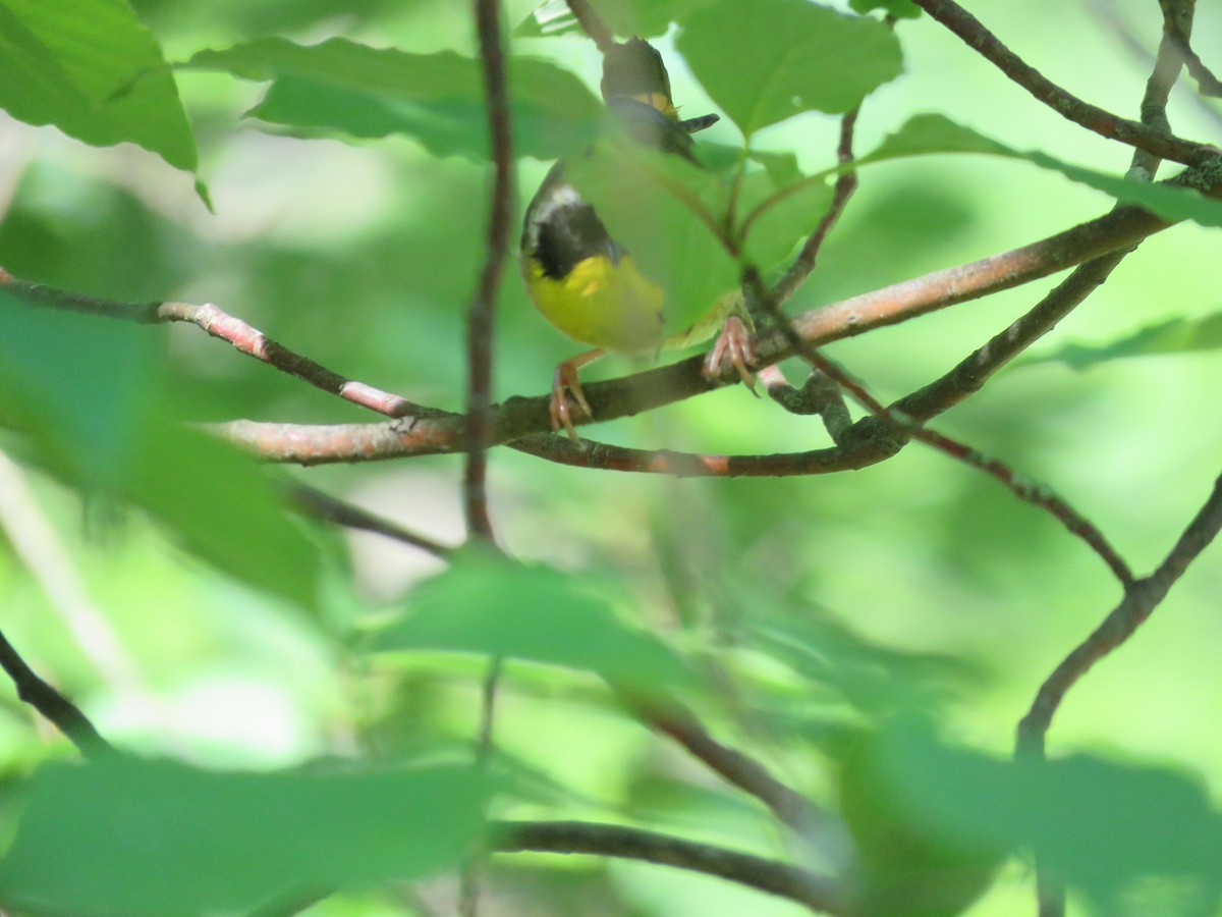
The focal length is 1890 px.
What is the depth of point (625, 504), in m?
0.572
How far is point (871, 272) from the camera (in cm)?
57.5
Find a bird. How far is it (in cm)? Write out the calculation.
Location: (604, 265)
Opposite edges: (578, 438), (625, 42)
Apparent span = √((625 - 578)² + (438 - 42)²) = 399 px
Physical span ≈ 9.3 cm
Depth = focal length × physical span / apparent span = 1890 × 9.3 / 399 = 44.1 cm
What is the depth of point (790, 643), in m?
0.227
